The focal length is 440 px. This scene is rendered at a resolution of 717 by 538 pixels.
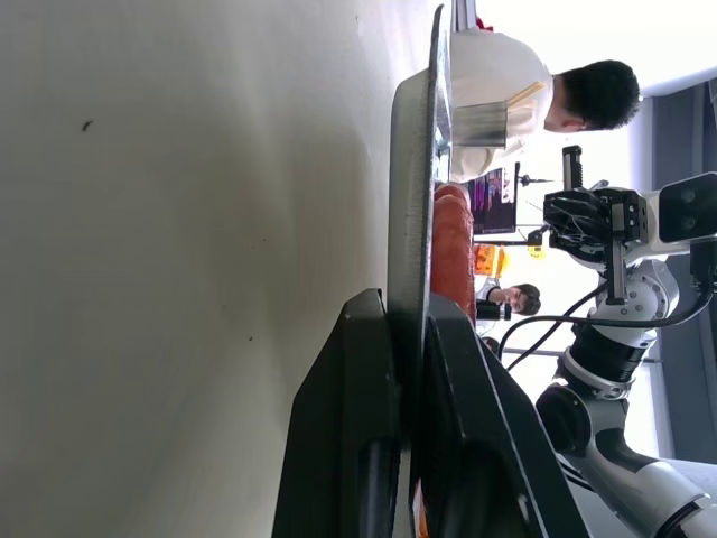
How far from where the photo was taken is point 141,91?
7.8cm

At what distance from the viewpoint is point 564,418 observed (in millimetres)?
417

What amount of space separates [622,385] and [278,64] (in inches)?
16.80

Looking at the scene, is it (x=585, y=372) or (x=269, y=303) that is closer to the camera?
(x=269, y=303)

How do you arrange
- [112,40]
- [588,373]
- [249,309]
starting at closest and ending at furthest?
1. [112,40]
2. [249,309]
3. [588,373]

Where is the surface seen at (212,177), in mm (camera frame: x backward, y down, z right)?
(-95, -20, -31)

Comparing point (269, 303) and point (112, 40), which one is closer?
point (112, 40)

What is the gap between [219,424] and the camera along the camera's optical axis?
99mm

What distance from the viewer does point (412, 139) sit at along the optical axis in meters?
0.07

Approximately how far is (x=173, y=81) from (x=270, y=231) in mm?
43

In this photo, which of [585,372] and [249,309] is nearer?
[249,309]

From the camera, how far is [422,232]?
69 millimetres

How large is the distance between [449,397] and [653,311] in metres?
0.39

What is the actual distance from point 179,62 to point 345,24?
100 millimetres

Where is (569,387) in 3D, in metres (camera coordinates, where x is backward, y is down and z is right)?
(-0.428, 0.114, 0.207)

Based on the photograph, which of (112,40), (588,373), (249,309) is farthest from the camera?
(588,373)

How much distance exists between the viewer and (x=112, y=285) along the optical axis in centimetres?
7.5

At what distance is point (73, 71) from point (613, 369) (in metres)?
0.46

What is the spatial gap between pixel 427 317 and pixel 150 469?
0.06 meters

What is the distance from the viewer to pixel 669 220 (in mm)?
316

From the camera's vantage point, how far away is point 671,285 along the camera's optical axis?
0.37 metres

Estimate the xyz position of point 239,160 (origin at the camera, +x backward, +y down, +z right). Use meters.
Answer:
(-0.104, -0.026, -0.028)

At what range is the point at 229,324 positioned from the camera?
0.10 metres
